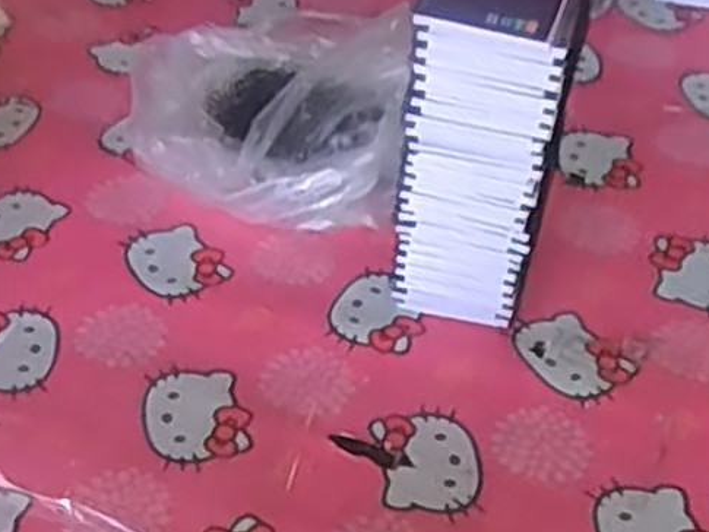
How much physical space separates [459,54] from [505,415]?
10.00 inches

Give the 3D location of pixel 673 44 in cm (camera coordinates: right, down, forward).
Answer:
(32.7, -22.6, 108.4)

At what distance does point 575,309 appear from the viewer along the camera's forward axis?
0.804 meters

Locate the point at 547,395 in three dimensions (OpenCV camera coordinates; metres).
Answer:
(0.138, 0.093, 0.742)

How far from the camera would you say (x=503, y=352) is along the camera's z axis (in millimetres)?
771

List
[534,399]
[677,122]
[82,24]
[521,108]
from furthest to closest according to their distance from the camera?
[82,24]
[677,122]
[534,399]
[521,108]

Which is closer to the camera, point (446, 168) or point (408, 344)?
point (446, 168)

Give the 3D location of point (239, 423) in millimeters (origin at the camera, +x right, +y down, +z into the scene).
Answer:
(-81, 110, 720)

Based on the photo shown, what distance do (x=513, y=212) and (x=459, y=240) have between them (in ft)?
0.179

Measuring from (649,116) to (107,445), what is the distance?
601 mm

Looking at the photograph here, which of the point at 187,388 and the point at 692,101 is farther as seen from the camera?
the point at 692,101

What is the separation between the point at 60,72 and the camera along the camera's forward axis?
105.4cm

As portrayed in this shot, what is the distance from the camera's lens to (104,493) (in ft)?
2.213

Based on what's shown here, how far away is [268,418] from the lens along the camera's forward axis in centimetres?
72.2

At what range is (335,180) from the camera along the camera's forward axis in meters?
0.823

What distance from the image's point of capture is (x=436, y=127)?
2.205 feet

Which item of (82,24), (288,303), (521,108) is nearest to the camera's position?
(521,108)

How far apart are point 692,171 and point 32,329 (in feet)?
1.926

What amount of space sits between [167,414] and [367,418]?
141 mm

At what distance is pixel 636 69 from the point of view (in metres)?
1.053

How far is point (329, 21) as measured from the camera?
3.275 feet

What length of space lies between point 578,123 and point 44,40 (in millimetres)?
553

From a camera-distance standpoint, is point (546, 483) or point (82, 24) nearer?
point (546, 483)
